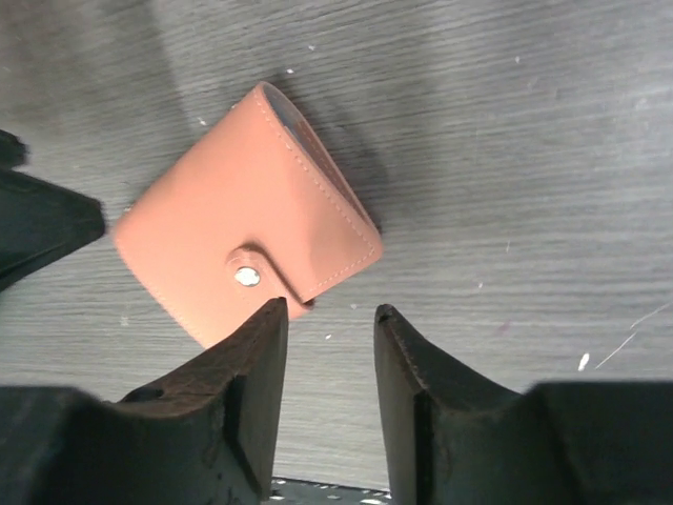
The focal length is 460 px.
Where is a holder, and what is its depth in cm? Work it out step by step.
Position in the image: (245, 226)
Edges: (186, 152), (305, 311)
Apparent size = √((305 - 186)² + (311 - 152)²) = 199 px
Actual size ≈ 7.8 cm
Distance from the camera = focal length · actual size / apparent size = 460 · 7.8 / 199 = 18.0 cm
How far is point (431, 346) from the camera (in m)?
0.104
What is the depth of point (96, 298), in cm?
25.5
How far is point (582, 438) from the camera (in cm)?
3.2
